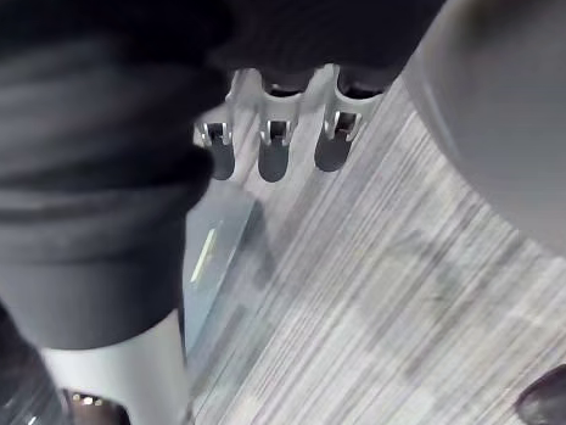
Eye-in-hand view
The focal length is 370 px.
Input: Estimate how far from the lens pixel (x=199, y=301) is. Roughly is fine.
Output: Maybe 63cm.
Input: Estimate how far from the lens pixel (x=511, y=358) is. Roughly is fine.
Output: Maybe 58cm.
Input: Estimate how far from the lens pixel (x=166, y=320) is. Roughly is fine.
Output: Maybe 6cm.
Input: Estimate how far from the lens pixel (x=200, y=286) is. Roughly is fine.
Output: Maybe 60cm.
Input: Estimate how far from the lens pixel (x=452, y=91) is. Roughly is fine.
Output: Maybe 14cm.
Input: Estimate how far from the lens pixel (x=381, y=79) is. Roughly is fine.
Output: Maybe 9cm.
